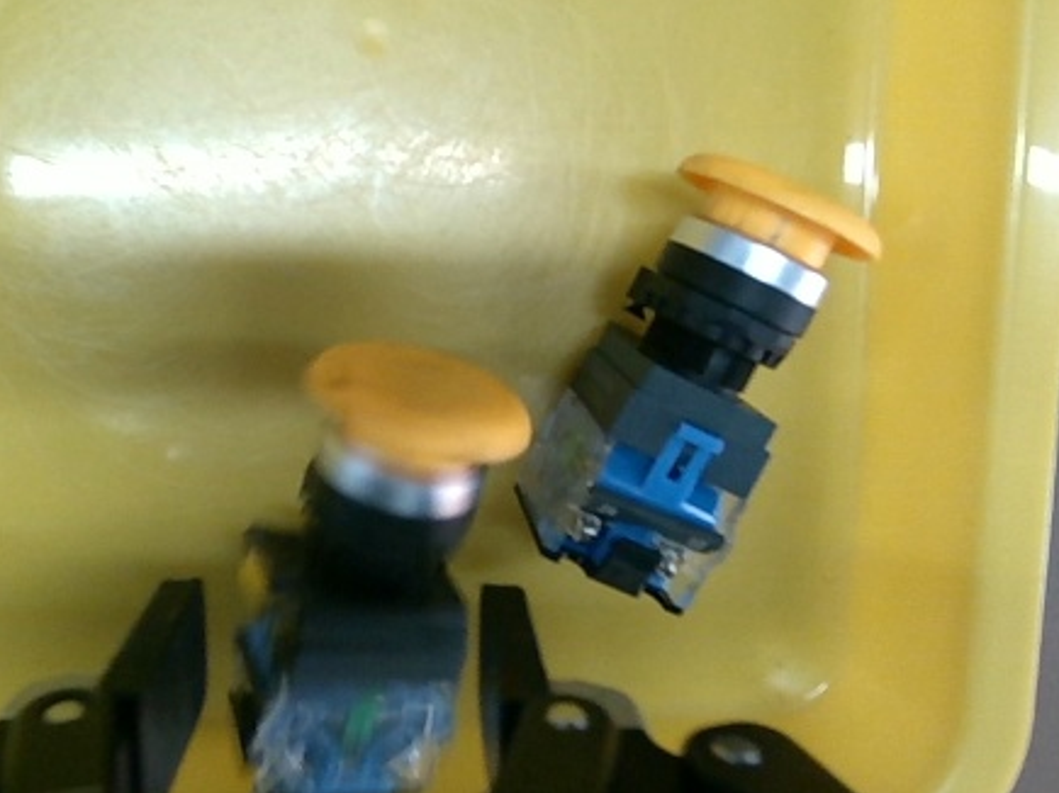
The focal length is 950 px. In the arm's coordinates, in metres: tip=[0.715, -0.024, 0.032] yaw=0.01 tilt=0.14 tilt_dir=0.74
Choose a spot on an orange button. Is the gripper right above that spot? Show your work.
Orange button: at (366, 563)
Going straight down, the gripper lands at: (345, 638)
Offset right in the picture ≈ 0.003 m
Offset up in the picture ≈ 0.017 m
Picture right, in the arm's axes = (cos(yaw), sin(yaw)) = (cos(0.01), sin(0.01)) = (1.000, 0.010)
Picture up, in the arm's axes = (-sin(yaw), cos(yaw)) = (-0.010, 1.000)
Move = offset right × picture right + offset up × picture up = 0.003 × (1.000, 0.010) + 0.017 × (-0.010, 1.000) = (0.003, 0.017) m
New position = tip + move = (0.715, -0.024) + (0.003, 0.017) = (0.718, -0.007) m
Length of the move = √(0.003² + 0.017²) = 0.017 m
Lined up (within 0.02 m)? 0.017 < 0.02, so yes
